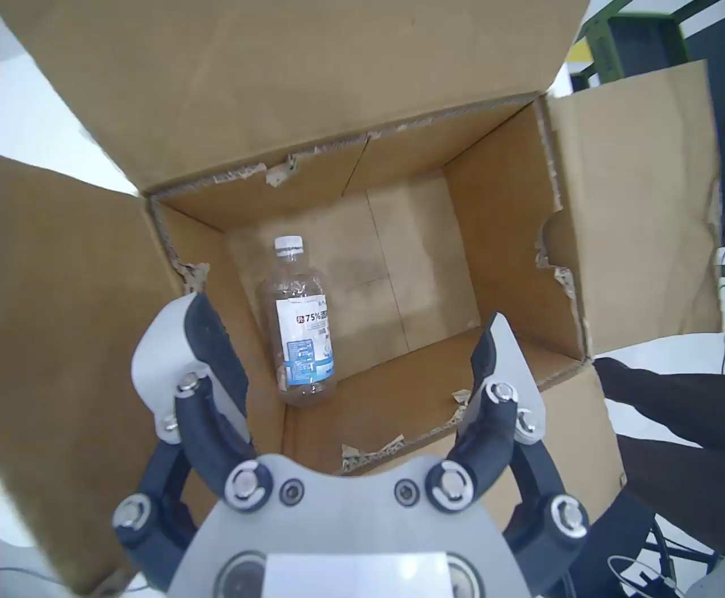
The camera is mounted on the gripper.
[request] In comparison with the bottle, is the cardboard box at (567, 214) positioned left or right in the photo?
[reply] right
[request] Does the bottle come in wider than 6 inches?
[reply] Nope
